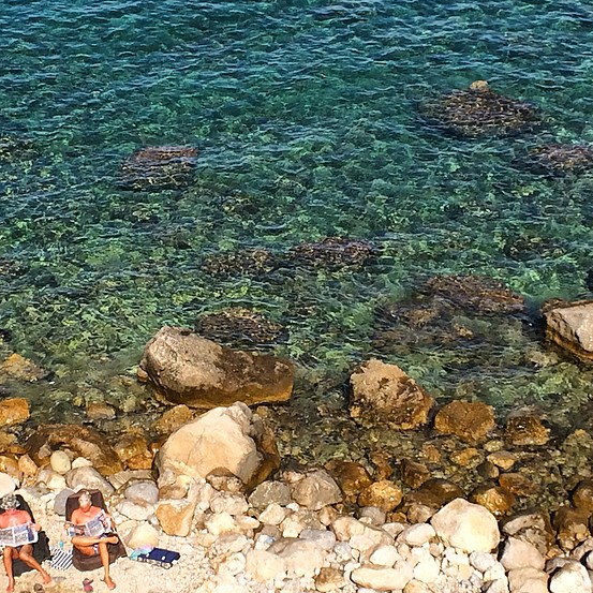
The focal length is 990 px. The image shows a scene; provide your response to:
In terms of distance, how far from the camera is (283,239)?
3217 centimetres

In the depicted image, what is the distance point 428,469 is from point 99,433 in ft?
26.6

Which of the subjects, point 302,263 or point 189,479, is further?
point 302,263

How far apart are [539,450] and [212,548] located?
8505 millimetres

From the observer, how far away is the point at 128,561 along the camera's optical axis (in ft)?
65.8

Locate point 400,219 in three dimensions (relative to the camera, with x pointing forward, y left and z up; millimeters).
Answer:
(32909, -3469, 2574)

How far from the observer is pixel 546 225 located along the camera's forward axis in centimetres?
3226

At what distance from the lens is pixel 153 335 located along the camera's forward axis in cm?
2840

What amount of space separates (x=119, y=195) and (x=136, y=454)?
13047 mm

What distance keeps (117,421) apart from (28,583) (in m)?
6.22

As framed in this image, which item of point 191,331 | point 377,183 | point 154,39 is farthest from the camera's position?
point 154,39

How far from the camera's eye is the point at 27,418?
82.8 ft

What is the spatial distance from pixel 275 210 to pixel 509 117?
34.5 feet

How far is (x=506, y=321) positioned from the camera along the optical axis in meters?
28.5

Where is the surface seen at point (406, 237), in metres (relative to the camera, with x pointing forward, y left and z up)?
(32.09, -3.59, 1.92)

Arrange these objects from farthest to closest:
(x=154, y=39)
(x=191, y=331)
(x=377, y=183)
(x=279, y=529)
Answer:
1. (x=154, y=39)
2. (x=377, y=183)
3. (x=191, y=331)
4. (x=279, y=529)

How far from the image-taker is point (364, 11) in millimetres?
44942

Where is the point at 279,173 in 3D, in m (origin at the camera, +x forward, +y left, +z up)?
(35.25, 0.61, 4.40)

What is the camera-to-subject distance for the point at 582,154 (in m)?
35.2

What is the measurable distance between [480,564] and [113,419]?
1016cm

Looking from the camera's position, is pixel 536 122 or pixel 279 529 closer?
pixel 279 529

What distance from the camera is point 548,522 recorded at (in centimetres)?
2170

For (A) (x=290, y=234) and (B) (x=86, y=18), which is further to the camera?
(B) (x=86, y=18)
